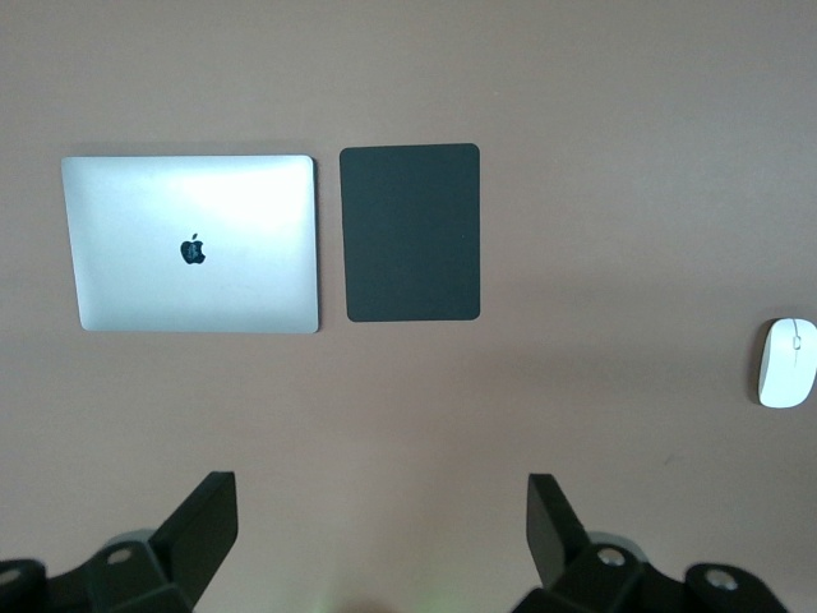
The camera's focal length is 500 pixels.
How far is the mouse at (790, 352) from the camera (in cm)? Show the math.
Real size ~ 11.1 cm
Opposite edges: (784, 407), (794, 319)
Size in pixels = sqrt((794 - 784)**2 + (407 - 319)**2) = 89 px
Distance from the camera = focal length * real size / size in pixels = 500 * 11.1 / 89 = 62.4 cm
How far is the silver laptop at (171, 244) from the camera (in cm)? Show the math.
Real size ~ 30.7 cm
Opposite edges: (70, 244), (315, 244)
Size in pixels = 315 - 70 = 245 px
Distance from the camera = focal length * real size / size in pixels = 500 * 30.7 / 245 = 62.7 cm
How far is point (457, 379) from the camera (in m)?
0.62
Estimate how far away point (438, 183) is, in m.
0.58
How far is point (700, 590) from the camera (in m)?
0.09
